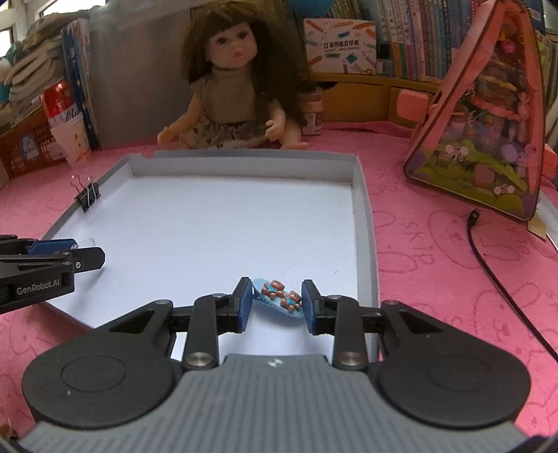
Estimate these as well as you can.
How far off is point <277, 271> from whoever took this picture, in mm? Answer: Looks like 194 mm.
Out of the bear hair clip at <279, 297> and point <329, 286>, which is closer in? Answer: The bear hair clip at <279, 297> is closer.
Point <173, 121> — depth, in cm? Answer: 41.6 cm from the camera.
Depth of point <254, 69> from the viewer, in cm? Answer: I'd estimate 30.5 cm.
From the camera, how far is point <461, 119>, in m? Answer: Depth: 0.209 m.
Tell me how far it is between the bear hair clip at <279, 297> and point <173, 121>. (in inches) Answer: Around 15.8 in.
